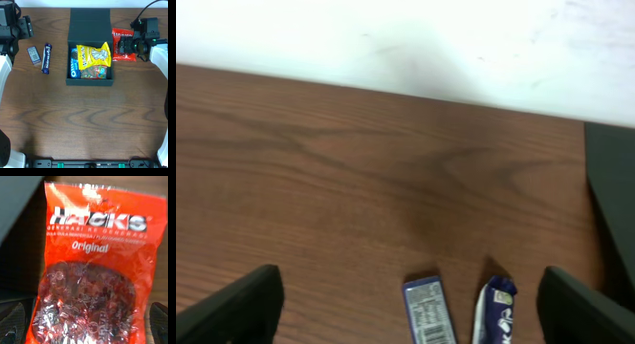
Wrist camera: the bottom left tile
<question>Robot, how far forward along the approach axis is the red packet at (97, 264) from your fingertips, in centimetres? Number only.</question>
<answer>3.5</answer>
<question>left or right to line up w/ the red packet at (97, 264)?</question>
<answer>right</answer>
